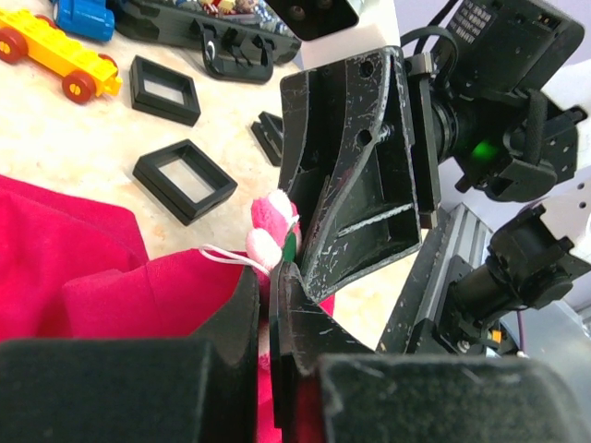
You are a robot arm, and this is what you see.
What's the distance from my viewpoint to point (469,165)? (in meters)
Roughly 0.294 meters.
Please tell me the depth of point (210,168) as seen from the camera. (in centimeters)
Maybe 38.6 centimeters.
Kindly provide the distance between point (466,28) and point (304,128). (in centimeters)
Close to 11.5 centimeters.
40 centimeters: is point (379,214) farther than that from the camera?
no
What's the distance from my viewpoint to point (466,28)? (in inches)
I'd estimate 9.2 inches.
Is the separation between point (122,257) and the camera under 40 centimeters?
yes
